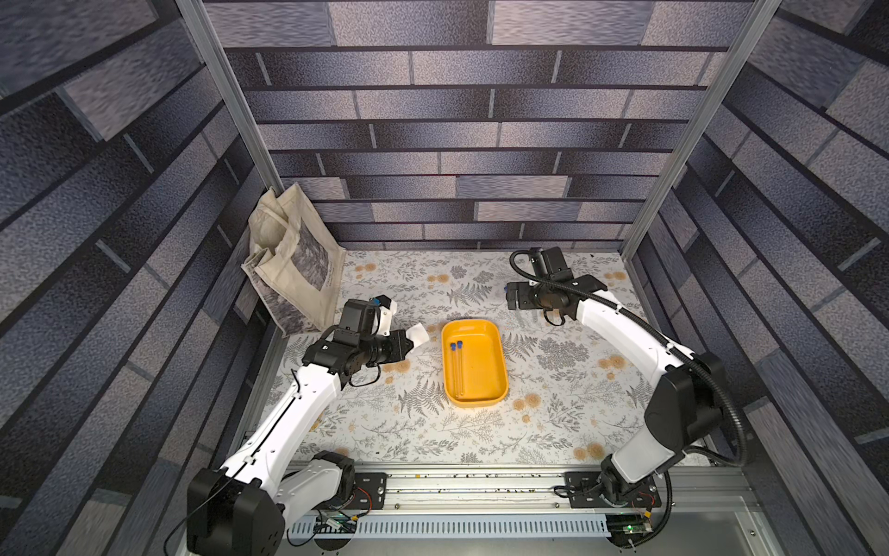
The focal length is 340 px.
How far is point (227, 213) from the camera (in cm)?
84.0
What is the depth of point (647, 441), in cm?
55.0
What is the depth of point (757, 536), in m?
0.704
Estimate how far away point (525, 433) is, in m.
0.837
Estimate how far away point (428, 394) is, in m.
0.903
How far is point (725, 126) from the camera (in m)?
0.829
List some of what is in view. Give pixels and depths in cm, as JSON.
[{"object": "beige canvas tote bag", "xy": [294, 263], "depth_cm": 92.2}, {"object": "aluminium base rail", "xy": [448, 494], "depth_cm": 76.6}]
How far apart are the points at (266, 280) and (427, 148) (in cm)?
56.7
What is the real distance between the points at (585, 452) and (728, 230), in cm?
63.8
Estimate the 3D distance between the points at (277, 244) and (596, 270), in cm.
101.7
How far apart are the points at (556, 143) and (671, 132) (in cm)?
31.2
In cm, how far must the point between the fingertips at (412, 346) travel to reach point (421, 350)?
18.5
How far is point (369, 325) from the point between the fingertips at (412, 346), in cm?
18.8
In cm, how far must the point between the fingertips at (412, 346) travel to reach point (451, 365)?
18.9
